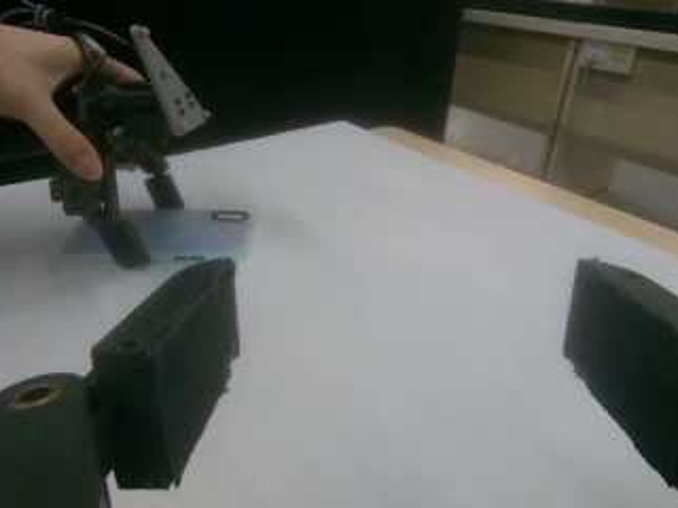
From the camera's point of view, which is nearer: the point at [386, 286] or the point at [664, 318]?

The point at [664, 318]

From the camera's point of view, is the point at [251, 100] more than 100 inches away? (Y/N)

N

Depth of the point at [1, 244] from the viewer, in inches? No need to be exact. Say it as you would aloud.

Fifteen inches

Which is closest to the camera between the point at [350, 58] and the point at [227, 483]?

The point at [227, 483]

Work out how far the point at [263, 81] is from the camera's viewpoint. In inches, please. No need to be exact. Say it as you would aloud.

Fifty-one inches

